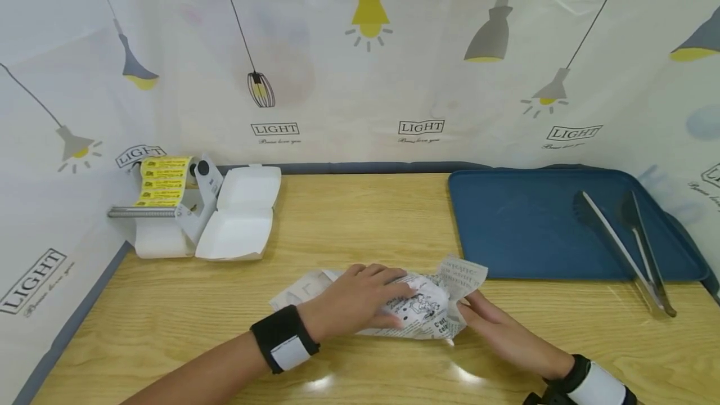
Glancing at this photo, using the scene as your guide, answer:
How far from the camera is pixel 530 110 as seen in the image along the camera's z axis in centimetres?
50.3

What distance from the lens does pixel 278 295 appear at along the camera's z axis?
1.553ft

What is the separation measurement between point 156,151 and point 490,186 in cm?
67.5

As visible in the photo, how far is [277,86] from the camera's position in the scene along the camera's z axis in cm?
49.5

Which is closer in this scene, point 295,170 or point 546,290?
point 546,290

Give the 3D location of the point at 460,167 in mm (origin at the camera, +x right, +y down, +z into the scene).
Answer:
(231, -91, 647)

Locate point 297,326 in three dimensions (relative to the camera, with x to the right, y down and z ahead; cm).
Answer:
(-6.8, 15.2, 31.2)

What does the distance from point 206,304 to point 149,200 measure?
0.23 meters

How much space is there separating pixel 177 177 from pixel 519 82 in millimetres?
619

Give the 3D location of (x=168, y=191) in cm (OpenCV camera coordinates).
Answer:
(-33.8, -2.3, 50.0)

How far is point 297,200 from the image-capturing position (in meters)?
0.60

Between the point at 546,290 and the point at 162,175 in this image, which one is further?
the point at 162,175

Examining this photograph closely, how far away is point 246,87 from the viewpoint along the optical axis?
1.618 ft

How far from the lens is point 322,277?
481 mm

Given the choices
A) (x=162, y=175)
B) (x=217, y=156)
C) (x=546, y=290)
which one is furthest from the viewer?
(x=217, y=156)

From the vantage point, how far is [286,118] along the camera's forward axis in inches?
21.74

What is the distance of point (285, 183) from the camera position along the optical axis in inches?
25.27

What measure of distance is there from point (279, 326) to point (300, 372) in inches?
5.49

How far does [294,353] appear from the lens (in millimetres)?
304

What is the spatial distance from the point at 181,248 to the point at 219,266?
73 millimetres

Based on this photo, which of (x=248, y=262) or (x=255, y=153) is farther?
(x=255, y=153)

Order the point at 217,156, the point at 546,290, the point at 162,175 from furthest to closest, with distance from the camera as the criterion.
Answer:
the point at 217,156
the point at 162,175
the point at 546,290

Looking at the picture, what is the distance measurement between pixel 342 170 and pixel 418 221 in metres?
0.23
